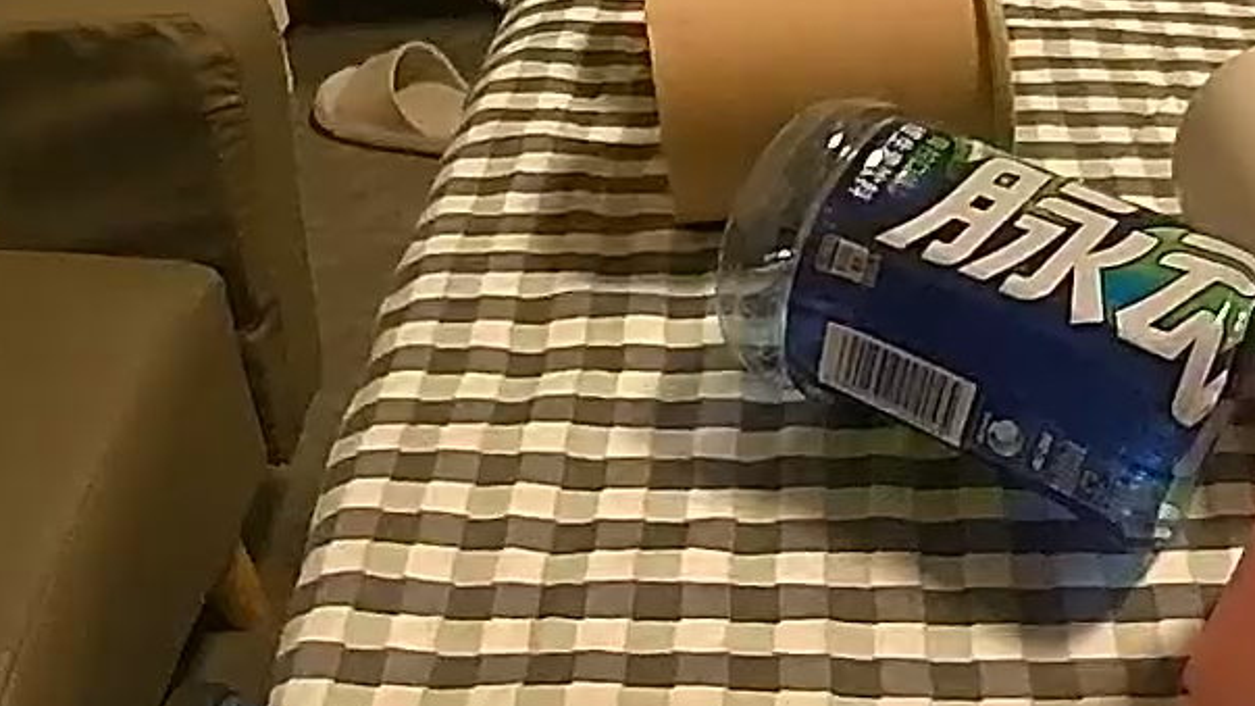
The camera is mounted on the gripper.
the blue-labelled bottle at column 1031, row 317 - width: 60 mm
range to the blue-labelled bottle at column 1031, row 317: 243 mm
